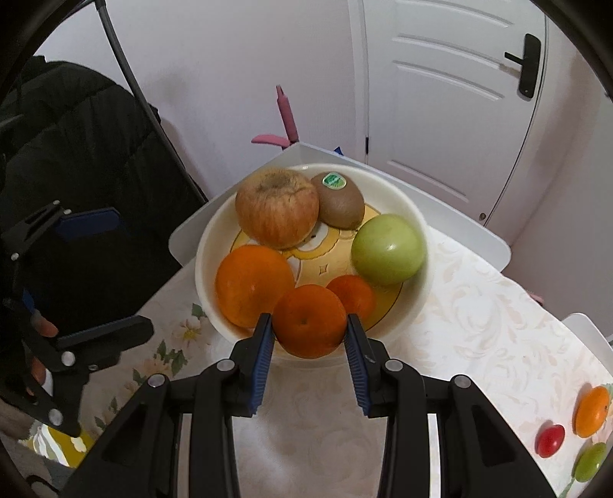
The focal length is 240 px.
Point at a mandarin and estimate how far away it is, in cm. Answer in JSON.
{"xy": [308, 321], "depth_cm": 10.4}
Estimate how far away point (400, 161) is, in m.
1.10
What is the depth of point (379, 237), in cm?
15.7
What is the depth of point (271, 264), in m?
0.15
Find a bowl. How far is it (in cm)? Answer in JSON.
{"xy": [416, 215], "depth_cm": 18.8}
